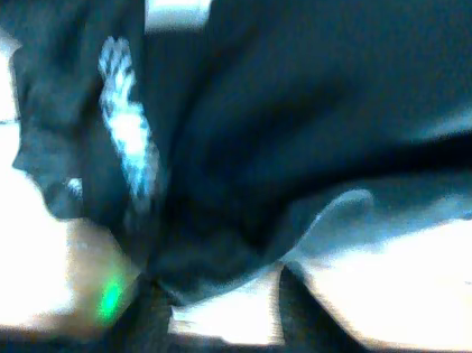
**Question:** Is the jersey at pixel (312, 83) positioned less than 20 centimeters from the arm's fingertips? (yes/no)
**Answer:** Yes.

